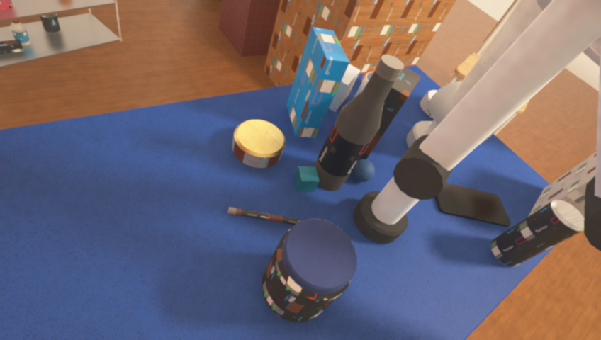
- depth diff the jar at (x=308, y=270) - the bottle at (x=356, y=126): -0.114 meters.
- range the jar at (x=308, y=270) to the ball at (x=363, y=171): 0.264 meters.
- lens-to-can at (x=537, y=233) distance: 0.492 meters.
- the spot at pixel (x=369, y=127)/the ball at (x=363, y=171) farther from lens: The ball at (x=363, y=171).
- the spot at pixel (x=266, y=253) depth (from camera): 0.443 meters.
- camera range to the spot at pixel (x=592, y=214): 0.302 meters.
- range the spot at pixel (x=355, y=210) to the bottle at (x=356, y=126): 0.147 meters.
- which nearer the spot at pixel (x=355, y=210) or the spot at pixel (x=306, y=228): The spot at pixel (x=306, y=228).
